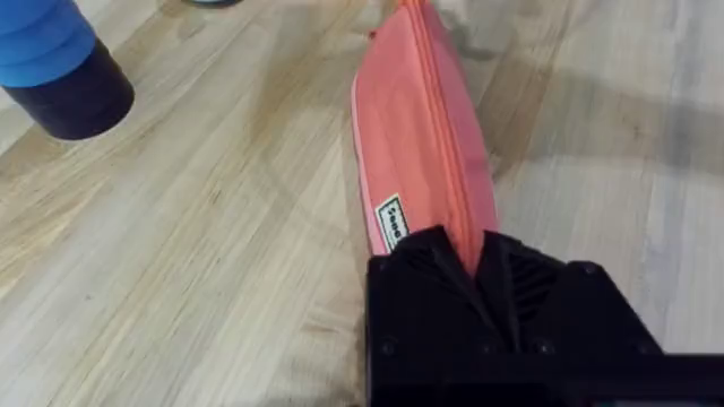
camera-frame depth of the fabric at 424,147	205 millimeters
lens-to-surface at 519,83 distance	348 millimeters
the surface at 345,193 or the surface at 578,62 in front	the surface at 345,193
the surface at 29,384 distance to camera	238 millimeters
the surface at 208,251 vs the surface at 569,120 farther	the surface at 569,120
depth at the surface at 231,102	340 millimeters
